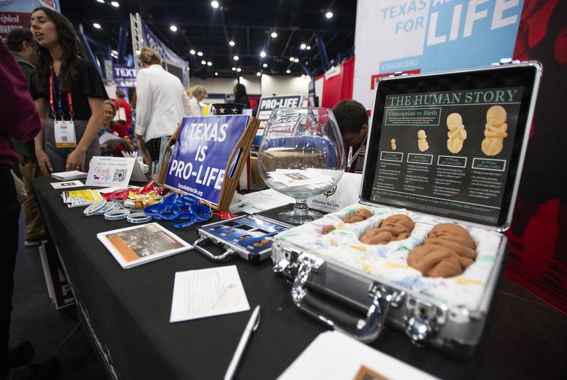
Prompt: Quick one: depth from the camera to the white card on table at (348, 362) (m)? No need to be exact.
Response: 0.35 m

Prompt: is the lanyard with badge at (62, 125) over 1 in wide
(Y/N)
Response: Y

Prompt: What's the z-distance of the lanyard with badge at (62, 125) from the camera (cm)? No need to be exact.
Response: 148 cm

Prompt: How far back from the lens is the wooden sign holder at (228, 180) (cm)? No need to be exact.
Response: 84 cm

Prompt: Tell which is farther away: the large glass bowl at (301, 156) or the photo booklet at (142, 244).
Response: The large glass bowl

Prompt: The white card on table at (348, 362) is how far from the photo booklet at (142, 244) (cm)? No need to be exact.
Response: 47 cm

